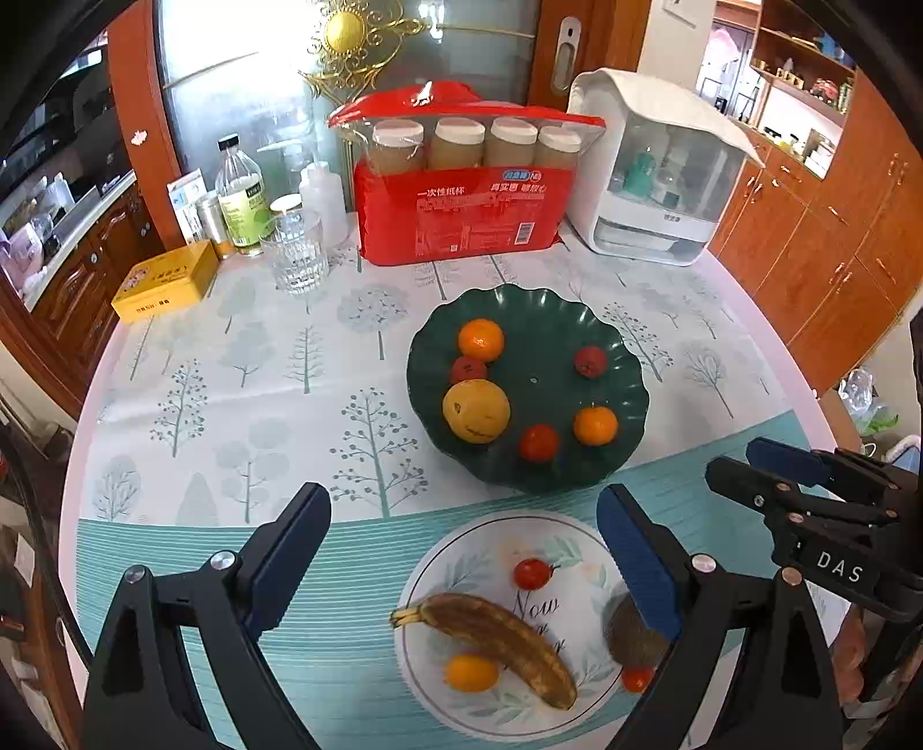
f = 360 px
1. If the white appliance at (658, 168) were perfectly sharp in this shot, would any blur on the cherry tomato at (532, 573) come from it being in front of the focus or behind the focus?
in front of the focus
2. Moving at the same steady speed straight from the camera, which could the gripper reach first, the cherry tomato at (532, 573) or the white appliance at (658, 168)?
the cherry tomato
